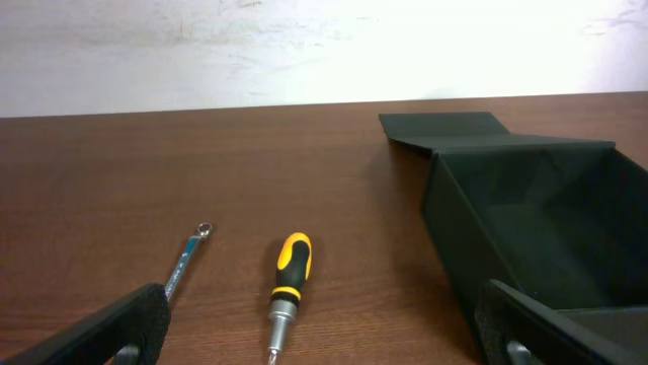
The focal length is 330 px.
Prompt: Gripper pointing at the screwdriver at <294, 264> with under 2 in of offset from its axis?
Response: No.

Prompt: Need depth of the screwdriver at <294, 264> from the camera.
Response: 11.4 in.

